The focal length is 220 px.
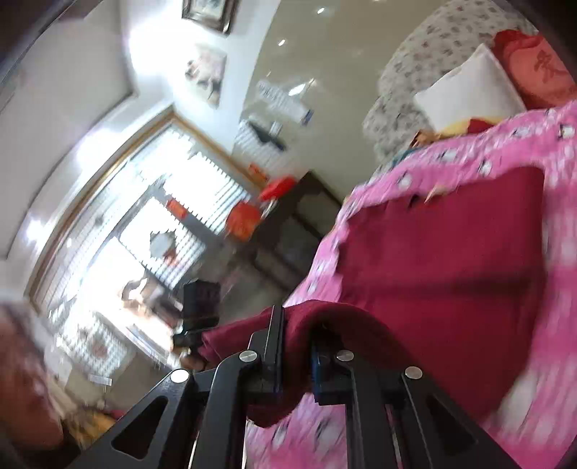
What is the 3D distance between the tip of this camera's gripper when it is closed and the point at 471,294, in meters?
0.170

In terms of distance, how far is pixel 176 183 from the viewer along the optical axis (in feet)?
7.741

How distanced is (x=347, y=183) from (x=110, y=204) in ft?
9.190

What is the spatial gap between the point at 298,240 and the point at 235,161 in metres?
1.292

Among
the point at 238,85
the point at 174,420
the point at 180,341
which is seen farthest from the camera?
the point at 238,85

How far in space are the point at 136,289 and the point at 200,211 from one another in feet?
4.084

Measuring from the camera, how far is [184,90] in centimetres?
183.4

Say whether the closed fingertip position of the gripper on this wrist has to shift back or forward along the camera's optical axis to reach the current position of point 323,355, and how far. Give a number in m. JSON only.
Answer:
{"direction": "back", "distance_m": 0.051}

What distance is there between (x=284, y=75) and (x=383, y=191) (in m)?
1.355

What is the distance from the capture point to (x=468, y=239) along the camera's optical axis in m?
0.184

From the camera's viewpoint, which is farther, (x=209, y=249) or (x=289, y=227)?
(x=289, y=227)

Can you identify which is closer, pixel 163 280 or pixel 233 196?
pixel 163 280

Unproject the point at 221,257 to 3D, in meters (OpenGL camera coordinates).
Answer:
(-0.767, -0.019, -2.420)

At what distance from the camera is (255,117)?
1716mm

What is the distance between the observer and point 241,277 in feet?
8.101

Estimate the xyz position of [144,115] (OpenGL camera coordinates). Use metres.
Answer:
(-1.980, 1.905, -2.103)

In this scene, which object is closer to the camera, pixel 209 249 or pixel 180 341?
pixel 180 341

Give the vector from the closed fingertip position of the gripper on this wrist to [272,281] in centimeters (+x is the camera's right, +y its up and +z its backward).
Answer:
(-19.6, -25.8, -239.2)

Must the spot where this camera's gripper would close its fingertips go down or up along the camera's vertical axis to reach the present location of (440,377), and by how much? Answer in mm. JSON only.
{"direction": "down", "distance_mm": 66}

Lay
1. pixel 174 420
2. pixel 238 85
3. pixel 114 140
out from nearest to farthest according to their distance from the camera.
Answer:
pixel 174 420 < pixel 238 85 < pixel 114 140

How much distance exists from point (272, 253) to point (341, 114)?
116.6 centimetres

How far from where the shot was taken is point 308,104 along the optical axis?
129.1 centimetres

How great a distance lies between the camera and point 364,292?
0.307 m

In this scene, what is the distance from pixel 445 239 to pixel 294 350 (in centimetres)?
23.8

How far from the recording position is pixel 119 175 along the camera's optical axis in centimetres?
216.3

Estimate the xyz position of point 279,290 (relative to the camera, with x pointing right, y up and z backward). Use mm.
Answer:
(-115, -403, -2551)

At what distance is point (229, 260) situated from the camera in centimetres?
243.9
